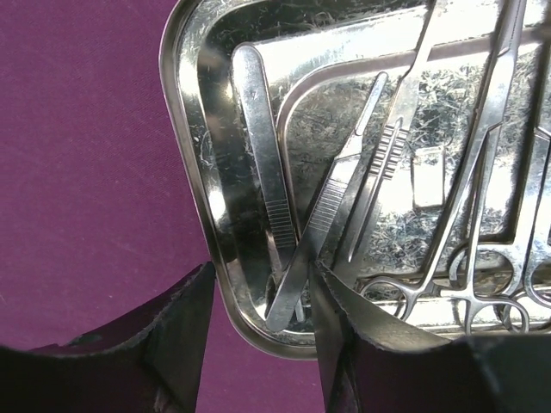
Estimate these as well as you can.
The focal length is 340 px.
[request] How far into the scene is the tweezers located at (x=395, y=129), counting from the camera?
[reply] About 5.0 inches.
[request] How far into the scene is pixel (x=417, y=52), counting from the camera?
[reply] About 4.5 inches.
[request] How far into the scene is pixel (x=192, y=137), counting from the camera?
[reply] About 5.3 inches.
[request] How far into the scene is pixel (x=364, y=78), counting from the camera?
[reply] About 4.7 inches.
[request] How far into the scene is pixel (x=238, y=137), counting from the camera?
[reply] About 5.3 inches.
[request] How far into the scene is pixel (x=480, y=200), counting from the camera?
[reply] About 5.1 inches.
